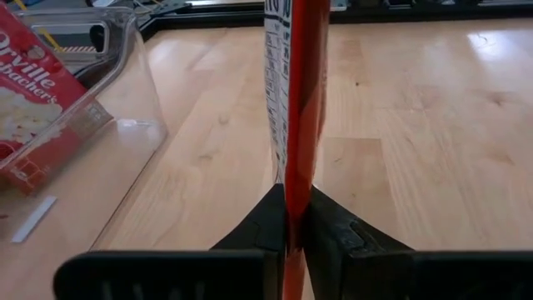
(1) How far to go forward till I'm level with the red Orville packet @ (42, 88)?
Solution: 5.1 inches or so.
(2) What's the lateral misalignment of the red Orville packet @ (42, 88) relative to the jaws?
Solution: I'd say 7.9 inches to the left.
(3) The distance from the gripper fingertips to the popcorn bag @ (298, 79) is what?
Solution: It's 2.3 inches.
